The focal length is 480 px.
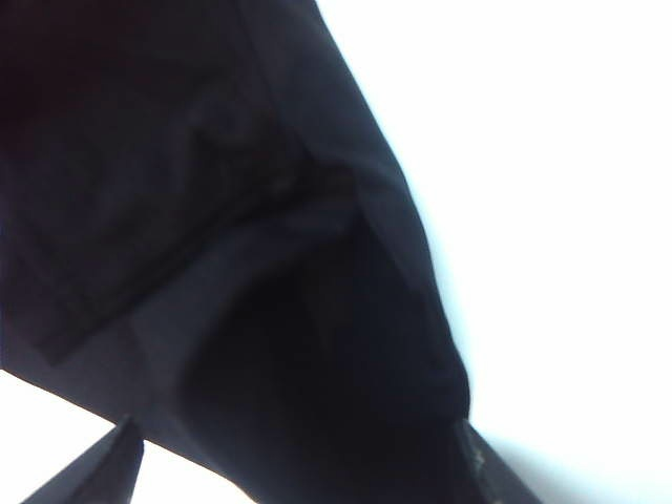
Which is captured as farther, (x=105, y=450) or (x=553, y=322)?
(x=553, y=322)

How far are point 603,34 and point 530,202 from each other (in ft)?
0.128

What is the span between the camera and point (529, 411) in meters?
0.114

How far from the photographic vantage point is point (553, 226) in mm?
111

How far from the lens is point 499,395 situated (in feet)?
0.388

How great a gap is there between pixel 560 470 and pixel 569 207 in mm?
61

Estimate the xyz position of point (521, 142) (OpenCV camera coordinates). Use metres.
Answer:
(0.043, -0.026, 0.114)

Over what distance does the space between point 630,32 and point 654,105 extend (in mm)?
17

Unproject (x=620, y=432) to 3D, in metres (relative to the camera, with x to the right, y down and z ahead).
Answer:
(0.060, 0.039, 0.104)

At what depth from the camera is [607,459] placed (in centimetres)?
10.5

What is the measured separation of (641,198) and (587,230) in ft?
0.039

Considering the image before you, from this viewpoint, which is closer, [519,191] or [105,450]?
[105,450]

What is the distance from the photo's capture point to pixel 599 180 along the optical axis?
105 mm

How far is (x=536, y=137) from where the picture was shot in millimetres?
113

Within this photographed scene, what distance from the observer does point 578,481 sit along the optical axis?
10.8 cm

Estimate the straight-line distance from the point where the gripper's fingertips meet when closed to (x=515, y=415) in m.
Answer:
0.055

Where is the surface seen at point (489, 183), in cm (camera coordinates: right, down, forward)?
(3.7, -1.7, 11.8)

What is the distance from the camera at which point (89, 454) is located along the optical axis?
3.31 inches

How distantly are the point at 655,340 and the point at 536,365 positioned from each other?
25 millimetres

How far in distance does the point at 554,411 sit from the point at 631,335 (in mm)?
24

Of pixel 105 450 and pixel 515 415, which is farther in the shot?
pixel 515 415

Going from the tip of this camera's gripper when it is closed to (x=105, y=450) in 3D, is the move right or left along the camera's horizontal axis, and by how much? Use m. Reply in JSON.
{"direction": "left", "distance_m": 0.033}

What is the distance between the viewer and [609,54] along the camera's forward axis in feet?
0.341

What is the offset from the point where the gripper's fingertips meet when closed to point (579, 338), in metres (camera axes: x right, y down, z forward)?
(0.062, -0.017, 0.013)
